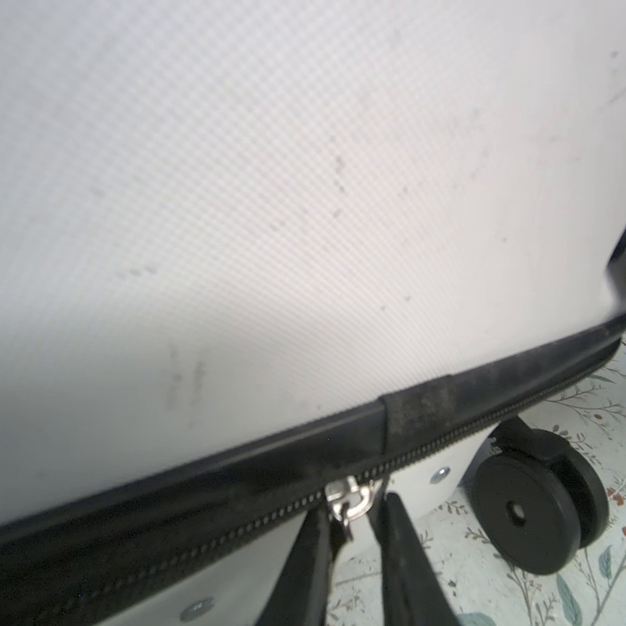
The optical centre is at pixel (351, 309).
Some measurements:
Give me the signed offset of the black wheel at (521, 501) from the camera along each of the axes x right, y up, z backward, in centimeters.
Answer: [8.8, -9.2, -18.3]
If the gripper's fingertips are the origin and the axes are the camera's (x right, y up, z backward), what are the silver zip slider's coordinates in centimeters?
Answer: [-0.1, 1.0, 1.1]
